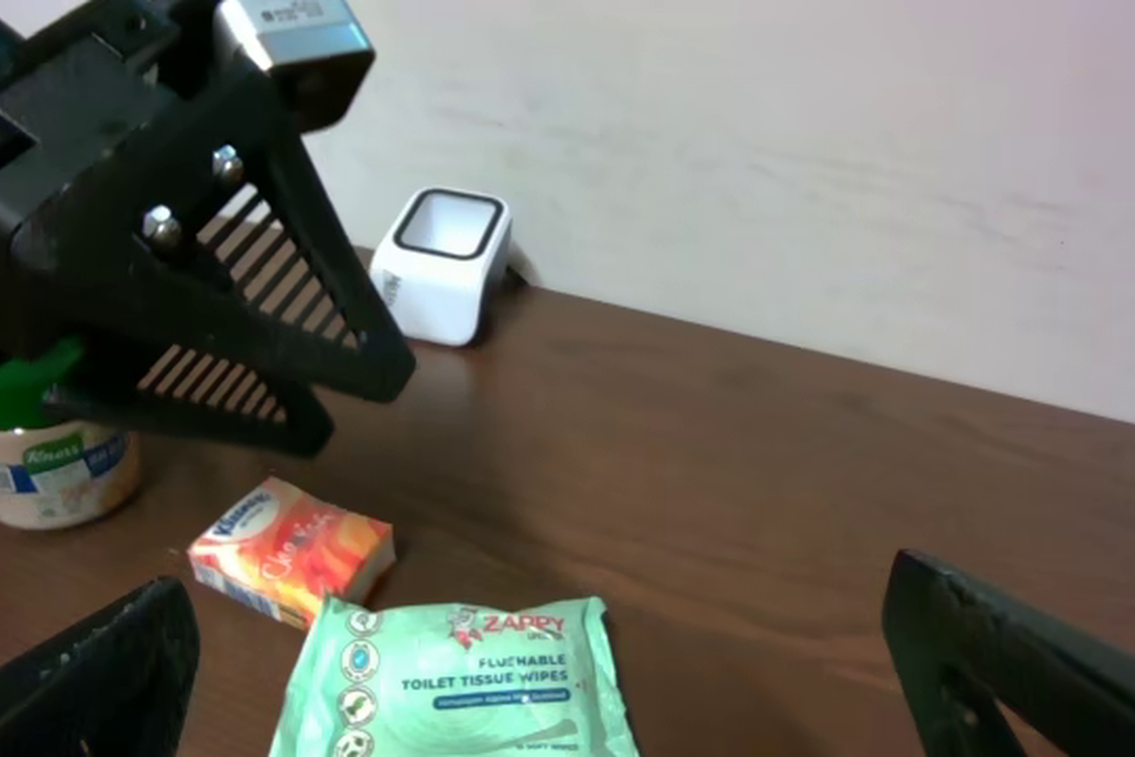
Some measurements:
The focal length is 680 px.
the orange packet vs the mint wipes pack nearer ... mint wipes pack
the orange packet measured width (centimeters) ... 7.3
